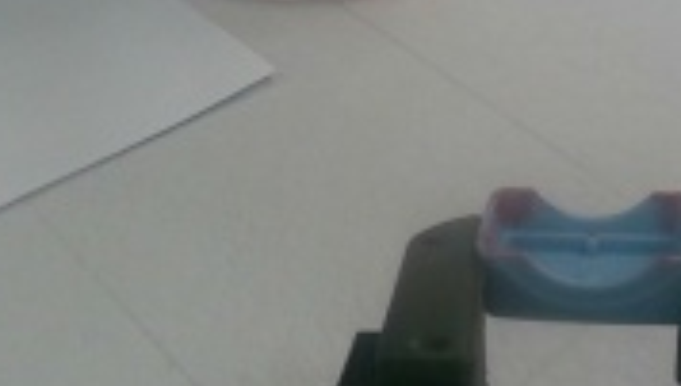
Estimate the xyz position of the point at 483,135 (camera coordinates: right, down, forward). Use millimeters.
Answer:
(33, -13, 187)

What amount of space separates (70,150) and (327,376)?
0.079 m

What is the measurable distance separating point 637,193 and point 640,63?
4.7 centimetres

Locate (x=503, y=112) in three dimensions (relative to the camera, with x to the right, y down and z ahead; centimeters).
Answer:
(3.8, -1.9, 19.2)

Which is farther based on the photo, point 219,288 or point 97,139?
point 97,139

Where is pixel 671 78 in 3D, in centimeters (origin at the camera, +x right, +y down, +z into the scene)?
(8.3, -2.9, 20.0)

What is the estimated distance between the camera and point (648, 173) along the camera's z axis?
176 mm

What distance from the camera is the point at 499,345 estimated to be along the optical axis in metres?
0.147

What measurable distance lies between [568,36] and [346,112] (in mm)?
64

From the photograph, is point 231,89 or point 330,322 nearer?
point 330,322

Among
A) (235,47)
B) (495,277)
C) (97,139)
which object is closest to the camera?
(495,277)

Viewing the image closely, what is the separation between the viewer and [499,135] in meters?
0.187

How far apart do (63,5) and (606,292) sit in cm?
18.4

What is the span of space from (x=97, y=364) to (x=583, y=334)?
8.5 cm

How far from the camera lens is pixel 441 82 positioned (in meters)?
0.200

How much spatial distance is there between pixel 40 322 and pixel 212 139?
0.053 metres

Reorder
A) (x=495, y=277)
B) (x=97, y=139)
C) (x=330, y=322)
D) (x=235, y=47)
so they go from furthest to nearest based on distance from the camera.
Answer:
(x=235, y=47), (x=97, y=139), (x=330, y=322), (x=495, y=277)

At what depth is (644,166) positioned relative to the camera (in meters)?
0.178

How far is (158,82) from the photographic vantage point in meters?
0.203

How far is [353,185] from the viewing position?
17.8 cm

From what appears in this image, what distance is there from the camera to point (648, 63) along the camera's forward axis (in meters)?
0.204

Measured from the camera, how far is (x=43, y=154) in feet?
0.616

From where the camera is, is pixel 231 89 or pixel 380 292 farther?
pixel 231 89
